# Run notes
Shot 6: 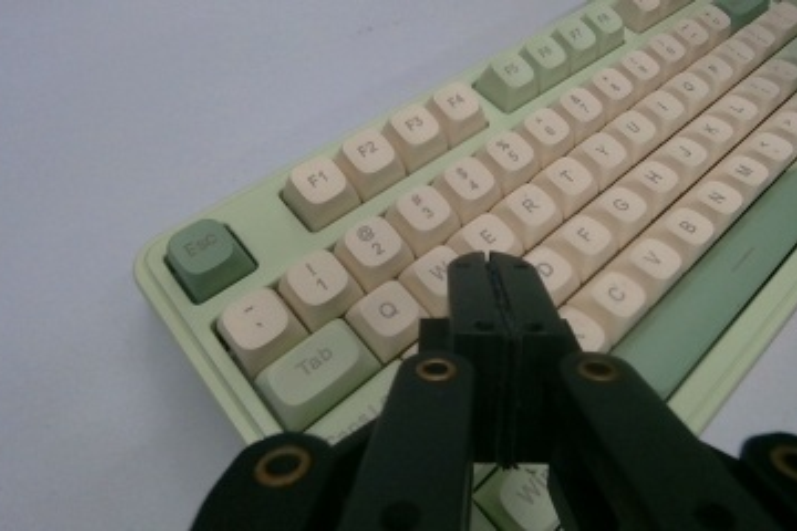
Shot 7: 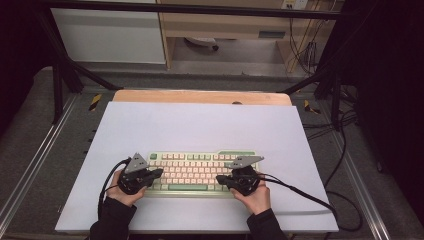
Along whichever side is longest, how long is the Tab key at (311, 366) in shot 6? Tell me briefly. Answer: Probably 2.6 centimeters.
